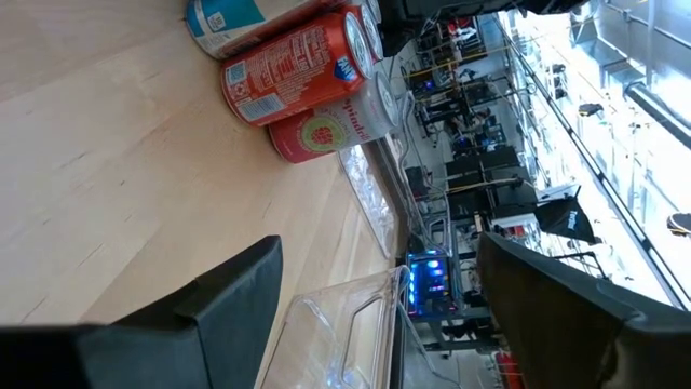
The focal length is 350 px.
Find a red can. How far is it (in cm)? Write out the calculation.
Location: (310, 66)
Edge pixels: (281, 36), (313, 106)
Size in pixels = sqrt((313 - 281)^2 + (106 - 36)^2) = 77 px
True size: about 5.8 cm
Distance from the camera = focal length * true size / size in pixels = 350 * 5.8 / 77 = 26.4 cm
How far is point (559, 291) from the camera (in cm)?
7.1
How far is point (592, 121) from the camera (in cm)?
399.2
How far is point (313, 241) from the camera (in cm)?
38.5
